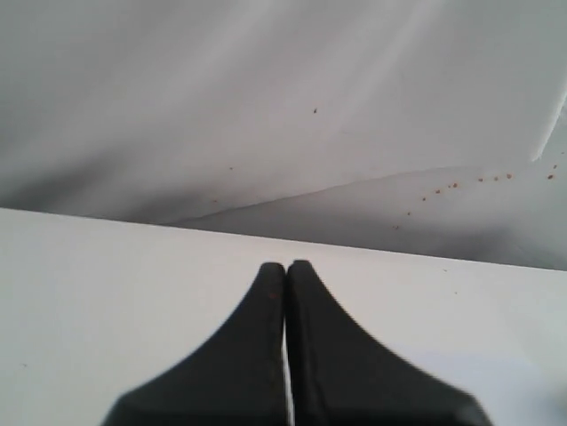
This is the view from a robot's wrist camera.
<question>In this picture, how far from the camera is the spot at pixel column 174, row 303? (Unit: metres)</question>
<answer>Its depth is about 0.540 metres.</answer>
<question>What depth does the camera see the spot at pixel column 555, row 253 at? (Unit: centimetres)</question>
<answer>It's 85.9 centimetres away.</answer>
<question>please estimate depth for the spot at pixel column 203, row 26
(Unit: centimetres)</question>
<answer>It's roughly 58.0 centimetres from the lens.</answer>
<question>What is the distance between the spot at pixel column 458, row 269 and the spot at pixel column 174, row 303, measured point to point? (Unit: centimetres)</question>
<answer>It comes to 45.0 centimetres.</answer>
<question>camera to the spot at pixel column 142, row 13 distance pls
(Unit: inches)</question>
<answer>22.3 inches or so.</answer>
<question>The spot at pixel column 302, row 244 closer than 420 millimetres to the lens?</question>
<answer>No.</answer>
